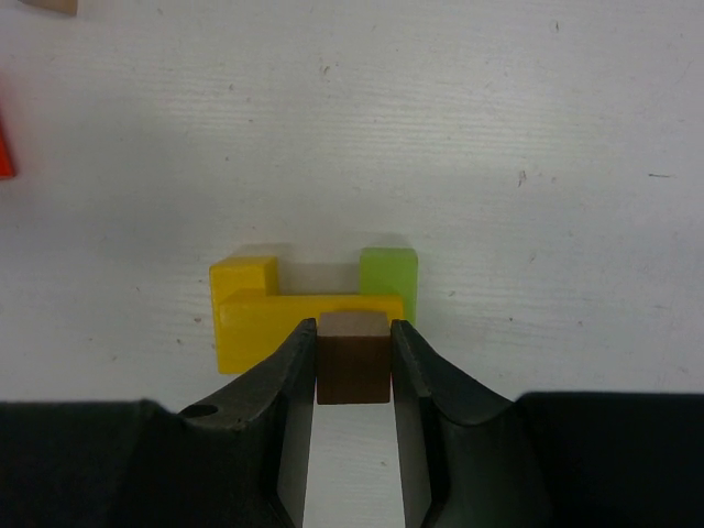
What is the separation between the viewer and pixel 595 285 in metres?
0.204

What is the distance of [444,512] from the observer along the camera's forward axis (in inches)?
2.66

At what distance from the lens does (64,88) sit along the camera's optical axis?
18.3 centimetres

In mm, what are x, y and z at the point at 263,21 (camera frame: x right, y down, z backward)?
(-40, -103, -176)

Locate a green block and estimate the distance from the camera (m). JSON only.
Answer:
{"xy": [387, 276], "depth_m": 0.181}

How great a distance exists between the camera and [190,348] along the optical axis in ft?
0.685

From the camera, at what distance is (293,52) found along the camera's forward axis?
180mm

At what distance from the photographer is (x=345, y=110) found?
0.190 meters

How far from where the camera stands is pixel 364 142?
0.635 feet

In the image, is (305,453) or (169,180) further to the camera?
(169,180)

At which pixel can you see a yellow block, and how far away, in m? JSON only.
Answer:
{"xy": [276, 319], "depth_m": 0.177}

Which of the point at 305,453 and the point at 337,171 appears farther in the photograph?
the point at 337,171

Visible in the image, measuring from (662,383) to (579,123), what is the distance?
13.5 centimetres

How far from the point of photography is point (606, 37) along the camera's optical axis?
0.599 feet

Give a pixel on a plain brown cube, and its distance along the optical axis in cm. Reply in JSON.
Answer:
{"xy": [354, 364], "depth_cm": 13.5}

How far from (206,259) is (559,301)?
169 mm

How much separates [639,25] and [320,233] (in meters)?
0.164

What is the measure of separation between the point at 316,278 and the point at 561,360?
127 mm

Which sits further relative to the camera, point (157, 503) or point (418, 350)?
point (418, 350)

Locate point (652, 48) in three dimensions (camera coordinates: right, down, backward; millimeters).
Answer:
(125, -95, -183)
